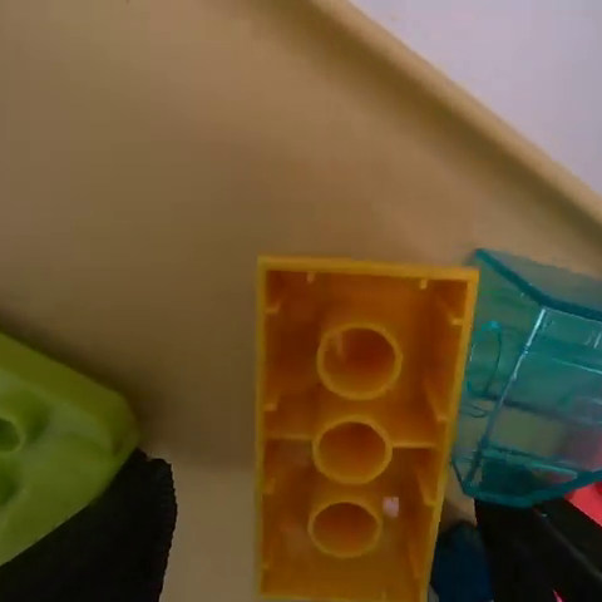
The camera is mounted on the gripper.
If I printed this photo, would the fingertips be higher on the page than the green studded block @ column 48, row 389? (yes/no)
no
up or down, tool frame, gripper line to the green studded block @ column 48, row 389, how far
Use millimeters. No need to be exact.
23 mm up
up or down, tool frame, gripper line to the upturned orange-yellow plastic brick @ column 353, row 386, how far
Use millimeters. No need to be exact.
30 mm up
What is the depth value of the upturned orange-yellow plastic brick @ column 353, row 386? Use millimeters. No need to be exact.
approx. 73 mm
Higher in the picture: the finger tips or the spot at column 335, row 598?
the finger tips
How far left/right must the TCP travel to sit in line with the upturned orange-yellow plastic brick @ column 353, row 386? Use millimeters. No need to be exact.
4 mm right
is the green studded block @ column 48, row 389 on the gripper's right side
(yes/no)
no
